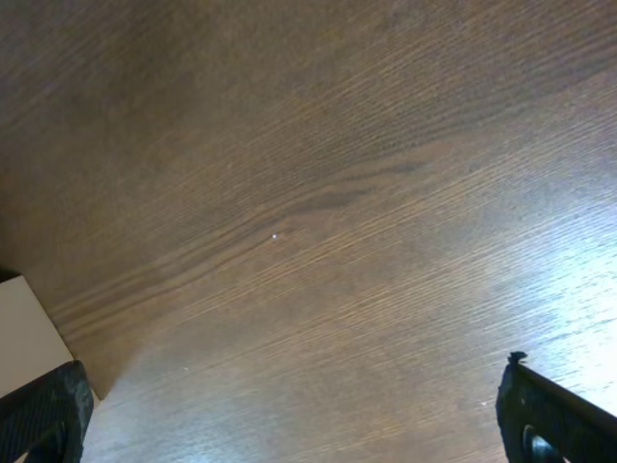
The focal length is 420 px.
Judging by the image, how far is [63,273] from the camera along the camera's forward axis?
34.3cm

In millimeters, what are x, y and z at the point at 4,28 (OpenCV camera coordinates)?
(-228, -152, 302)

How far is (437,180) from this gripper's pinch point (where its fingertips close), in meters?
0.217

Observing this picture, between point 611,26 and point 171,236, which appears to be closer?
point 611,26

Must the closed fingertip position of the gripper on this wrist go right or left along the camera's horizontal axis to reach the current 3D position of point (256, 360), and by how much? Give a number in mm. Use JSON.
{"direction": "left", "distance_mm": 39}

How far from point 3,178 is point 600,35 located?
17.17 inches

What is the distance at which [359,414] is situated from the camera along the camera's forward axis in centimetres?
33.1

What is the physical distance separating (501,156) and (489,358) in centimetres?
14.3

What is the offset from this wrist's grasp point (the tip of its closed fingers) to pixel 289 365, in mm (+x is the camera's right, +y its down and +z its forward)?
(-12, 72, 235)

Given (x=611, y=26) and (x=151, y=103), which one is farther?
(x=151, y=103)

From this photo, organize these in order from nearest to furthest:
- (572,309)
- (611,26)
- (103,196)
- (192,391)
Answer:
(611,26), (572,309), (103,196), (192,391)

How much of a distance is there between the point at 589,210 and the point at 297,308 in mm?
207

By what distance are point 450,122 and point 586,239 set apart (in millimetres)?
117

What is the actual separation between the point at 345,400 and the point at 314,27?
27.3cm

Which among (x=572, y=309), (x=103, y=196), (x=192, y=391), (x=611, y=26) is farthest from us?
(x=192, y=391)

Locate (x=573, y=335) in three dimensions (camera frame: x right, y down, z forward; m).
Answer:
(0.182, 0.071, 0.290)

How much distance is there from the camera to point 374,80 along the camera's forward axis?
10.70 inches

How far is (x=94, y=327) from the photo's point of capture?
1.151 ft

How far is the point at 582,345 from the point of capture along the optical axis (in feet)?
0.954

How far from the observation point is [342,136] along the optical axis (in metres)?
0.283

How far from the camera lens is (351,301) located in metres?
0.309

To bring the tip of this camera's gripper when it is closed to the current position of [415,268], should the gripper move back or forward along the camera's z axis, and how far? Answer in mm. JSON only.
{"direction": "forward", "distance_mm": 201}

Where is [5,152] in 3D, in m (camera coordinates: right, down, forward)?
(-0.244, -0.064, 0.326)

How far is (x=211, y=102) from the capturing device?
0.956 ft

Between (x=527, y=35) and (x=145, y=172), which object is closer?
(x=527, y=35)

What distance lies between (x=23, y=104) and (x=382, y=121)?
273 millimetres

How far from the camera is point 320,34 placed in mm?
270
